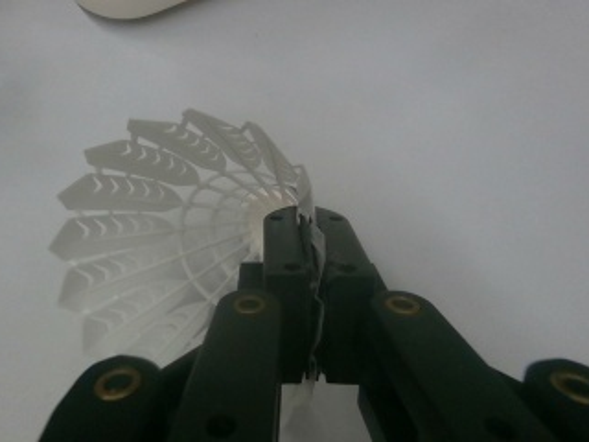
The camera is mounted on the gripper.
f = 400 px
Along the viewing direction, how far away is pixel (385, 262) in inches? Answer: About 5.9in
Not the pixel distance, the real one: how far is pixel (385, 262) from pixel (319, 271) in inches? Answer: About 2.7in
How far from the camera would you say pixel (102, 304) is in inches? Answer: About 4.9in
Find the depth of pixel (337, 83). Give it in inches. Answer: About 7.3in
Which is the closer of the two, pixel (352, 48) or pixel (265, 383)? Answer: Pixel (265, 383)
Let me check the distance from pixel (352, 48) to pixel (337, 83). Give it in inches. Answer: About 1.0in
Determine the distance from pixel (102, 304) to pixel (341, 93). Give it in inches. Answer: About 5.2in
Work out how far pixel (341, 93) is from the camera's viewpoint. Give it in inches. Answer: About 7.2in
